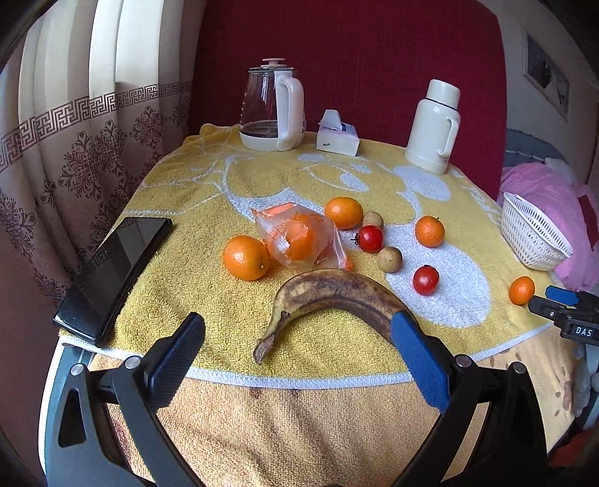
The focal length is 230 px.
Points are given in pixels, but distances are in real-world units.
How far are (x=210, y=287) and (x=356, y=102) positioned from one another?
1032 mm

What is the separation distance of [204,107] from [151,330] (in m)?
1.111

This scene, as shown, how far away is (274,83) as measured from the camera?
14.22 inches

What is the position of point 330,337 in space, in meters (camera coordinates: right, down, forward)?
(0.024, 0.066, 0.159)

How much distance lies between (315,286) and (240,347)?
69mm

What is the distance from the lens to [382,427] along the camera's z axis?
10.8 cm

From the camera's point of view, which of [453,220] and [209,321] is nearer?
[209,321]

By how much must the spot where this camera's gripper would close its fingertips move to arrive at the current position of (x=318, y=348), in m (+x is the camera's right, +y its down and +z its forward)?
(0.015, 0.036, 0.019)

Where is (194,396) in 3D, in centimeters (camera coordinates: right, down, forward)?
(-6.6, 9.5, 11.3)

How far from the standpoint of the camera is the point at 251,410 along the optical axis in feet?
0.373

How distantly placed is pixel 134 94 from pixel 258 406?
2.618 ft

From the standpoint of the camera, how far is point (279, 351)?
5.73 inches

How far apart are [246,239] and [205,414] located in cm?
13.8

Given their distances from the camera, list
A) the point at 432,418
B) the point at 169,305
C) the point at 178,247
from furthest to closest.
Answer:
the point at 178,247, the point at 169,305, the point at 432,418

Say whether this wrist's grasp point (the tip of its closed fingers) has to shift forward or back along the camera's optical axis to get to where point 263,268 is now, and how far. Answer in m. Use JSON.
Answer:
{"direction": "forward", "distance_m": 0.056}

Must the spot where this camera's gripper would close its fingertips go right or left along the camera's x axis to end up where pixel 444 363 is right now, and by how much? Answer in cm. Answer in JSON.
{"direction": "right", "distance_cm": 5.3}

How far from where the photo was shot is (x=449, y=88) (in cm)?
36.1

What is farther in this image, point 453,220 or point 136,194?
point 453,220

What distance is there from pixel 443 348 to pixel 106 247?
0.951 feet

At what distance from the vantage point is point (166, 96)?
609mm

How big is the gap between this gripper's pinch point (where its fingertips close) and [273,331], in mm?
33

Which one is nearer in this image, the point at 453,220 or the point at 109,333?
the point at 109,333

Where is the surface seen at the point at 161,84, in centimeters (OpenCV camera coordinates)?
(-48.2, -57.6, 55.6)

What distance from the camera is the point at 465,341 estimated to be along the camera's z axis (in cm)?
15.2

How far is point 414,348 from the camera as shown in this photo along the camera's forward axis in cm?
8.0

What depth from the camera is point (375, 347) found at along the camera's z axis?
15.2cm

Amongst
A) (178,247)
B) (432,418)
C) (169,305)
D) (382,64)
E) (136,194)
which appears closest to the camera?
(432,418)
